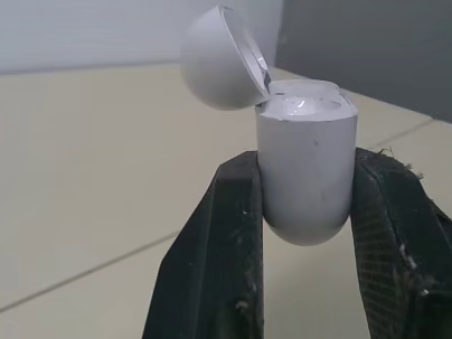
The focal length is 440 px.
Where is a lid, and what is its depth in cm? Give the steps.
Position in the image: (223, 66)
Opposite edges: (197, 20), (245, 107)
Size in pixels = √((245 − 197)² + (107 − 20)²) = 99 px
Physical size ≈ 2.0 cm
Depth = focal length × physical size ÷ size in pixels = 440 × 2.0 ÷ 99 = 8.9 cm
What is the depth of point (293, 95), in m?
0.086
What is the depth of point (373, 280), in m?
0.074
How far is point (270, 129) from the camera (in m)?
0.083
